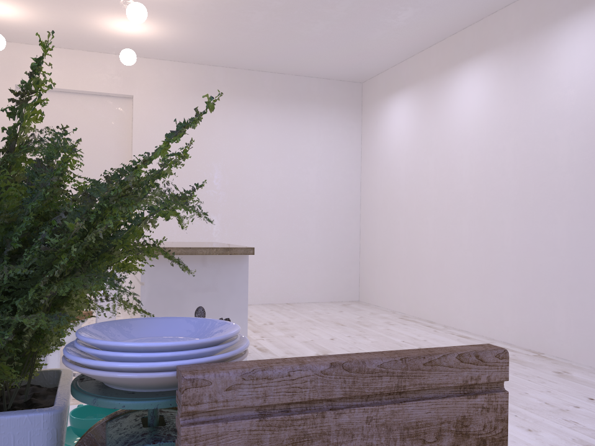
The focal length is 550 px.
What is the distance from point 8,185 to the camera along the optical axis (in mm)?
493

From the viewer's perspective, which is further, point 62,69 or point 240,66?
point 240,66

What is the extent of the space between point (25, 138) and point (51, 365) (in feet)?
4.81

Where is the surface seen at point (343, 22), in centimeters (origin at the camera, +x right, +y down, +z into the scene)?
(44, -191, 526)

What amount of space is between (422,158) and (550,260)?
207 centimetres

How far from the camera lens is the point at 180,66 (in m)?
6.58

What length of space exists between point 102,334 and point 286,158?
6599mm

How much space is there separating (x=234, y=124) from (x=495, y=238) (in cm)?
344

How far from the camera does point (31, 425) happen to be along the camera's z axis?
49 cm

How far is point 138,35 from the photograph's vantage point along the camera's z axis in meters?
5.68

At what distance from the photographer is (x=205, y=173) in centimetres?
668

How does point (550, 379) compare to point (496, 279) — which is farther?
point (496, 279)

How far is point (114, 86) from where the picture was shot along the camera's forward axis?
632 centimetres

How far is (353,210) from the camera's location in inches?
290

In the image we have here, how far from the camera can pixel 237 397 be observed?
1.35 ft

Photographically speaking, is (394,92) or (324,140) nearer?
(394,92)

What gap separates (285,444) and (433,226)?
18.2 feet

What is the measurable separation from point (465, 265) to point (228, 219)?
2.92m

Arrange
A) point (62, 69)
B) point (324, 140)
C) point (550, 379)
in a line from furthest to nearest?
1. point (324, 140)
2. point (62, 69)
3. point (550, 379)

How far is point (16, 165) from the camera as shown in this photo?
54 centimetres

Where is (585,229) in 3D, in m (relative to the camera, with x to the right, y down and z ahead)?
(2.09, 0.05, 4.01)

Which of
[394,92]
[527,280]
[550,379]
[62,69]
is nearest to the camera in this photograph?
[550,379]

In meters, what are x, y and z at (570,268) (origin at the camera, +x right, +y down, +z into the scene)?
(2.04, 0.34, 4.12)
